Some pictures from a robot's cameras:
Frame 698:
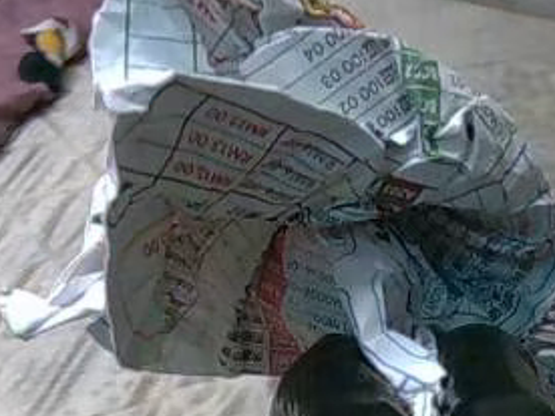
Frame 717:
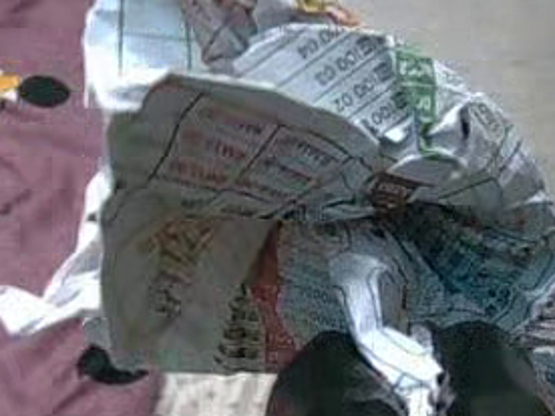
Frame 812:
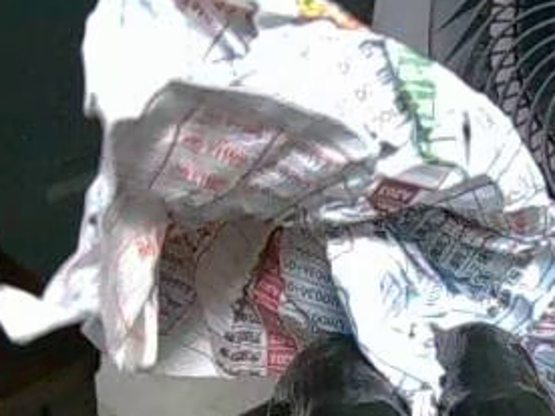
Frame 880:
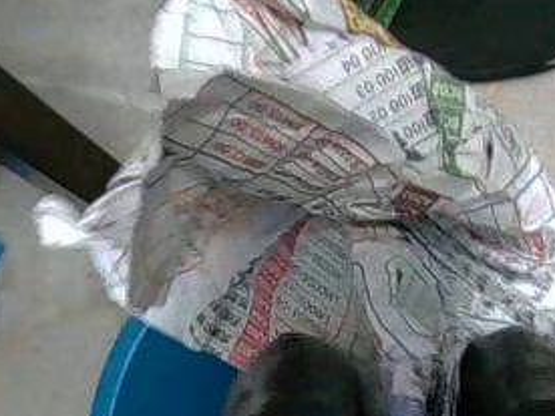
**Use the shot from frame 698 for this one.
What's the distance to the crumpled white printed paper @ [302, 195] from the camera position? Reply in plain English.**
About 9.8 centimeters from the camera.

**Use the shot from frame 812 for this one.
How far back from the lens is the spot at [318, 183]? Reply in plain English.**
Maybe 8.5 centimeters.

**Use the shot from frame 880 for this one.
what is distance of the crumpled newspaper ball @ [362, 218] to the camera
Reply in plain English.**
The crumpled newspaper ball @ [362, 218] sits about 11.3 centimeters away.

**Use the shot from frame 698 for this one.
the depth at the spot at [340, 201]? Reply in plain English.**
Roughly 10.0 centimeters from the viewpoint.

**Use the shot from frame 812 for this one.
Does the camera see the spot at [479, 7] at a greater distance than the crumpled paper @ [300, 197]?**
yep

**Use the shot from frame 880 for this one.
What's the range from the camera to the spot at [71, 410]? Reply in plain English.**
Looks like 68.0 centimeters.

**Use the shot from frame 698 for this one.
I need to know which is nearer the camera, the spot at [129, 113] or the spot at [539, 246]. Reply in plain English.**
the spot at [129, 113]

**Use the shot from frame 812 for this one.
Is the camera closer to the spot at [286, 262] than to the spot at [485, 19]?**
yep

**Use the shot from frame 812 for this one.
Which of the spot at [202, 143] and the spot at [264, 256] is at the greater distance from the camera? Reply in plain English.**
The spot at [264, 256].

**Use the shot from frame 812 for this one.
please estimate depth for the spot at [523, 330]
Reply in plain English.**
It's roughly 10.5 centimeters from the lens.

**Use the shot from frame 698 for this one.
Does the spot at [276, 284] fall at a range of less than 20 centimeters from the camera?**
yep

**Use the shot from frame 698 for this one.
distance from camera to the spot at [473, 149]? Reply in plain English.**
It's about 9.4 centimeters away.

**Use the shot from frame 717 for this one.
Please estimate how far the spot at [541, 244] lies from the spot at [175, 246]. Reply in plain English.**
~5.0 centimeters

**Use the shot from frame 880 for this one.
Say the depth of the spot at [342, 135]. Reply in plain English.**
Around 9.5 centimeters.

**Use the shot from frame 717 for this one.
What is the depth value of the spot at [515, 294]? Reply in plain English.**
The depth is 11.5 centimeters.

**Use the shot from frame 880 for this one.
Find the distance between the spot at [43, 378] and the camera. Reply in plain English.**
Depth: 69.6 centimeters.

